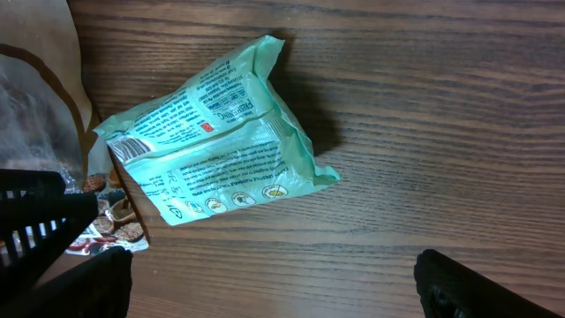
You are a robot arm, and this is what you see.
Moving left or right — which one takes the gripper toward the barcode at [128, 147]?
left
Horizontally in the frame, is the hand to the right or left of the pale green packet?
right
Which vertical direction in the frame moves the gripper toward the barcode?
up
